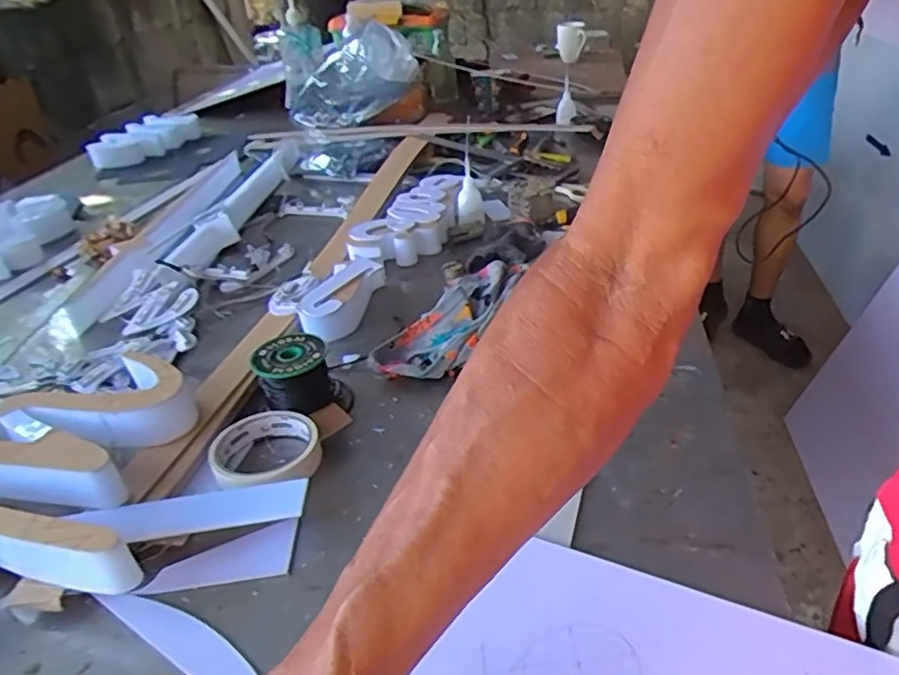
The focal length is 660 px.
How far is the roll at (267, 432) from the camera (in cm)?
57.9
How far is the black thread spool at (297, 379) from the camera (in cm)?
63.5
